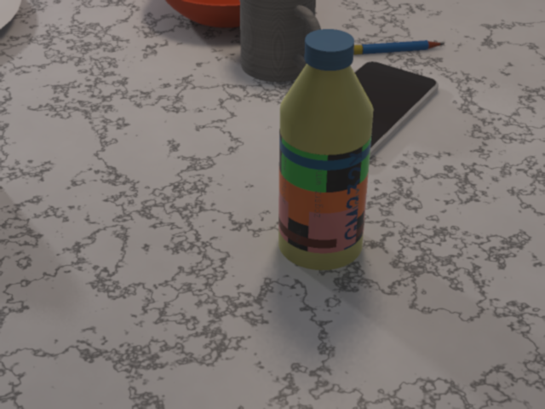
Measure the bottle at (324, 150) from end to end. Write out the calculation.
Physical span ≈ 16.4 cm
Endpoints: (319, 269), (330, 29)
Span in the image = √((330 - 319)² + (269 - 29)²) = 240 px
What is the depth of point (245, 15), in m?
0.837
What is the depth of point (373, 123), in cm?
78.8
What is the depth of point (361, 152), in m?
0.606
